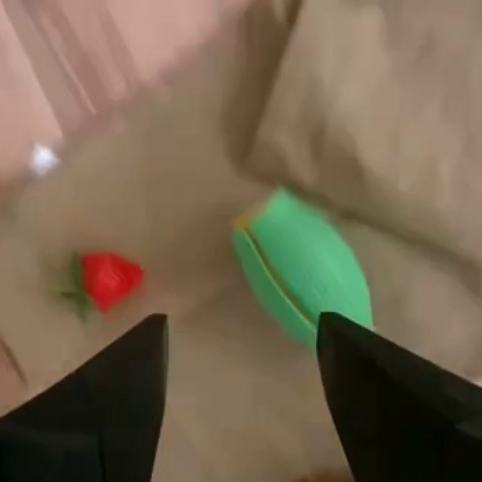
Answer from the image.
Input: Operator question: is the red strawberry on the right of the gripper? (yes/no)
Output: No
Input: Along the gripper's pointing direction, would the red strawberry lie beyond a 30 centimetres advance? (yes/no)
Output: No
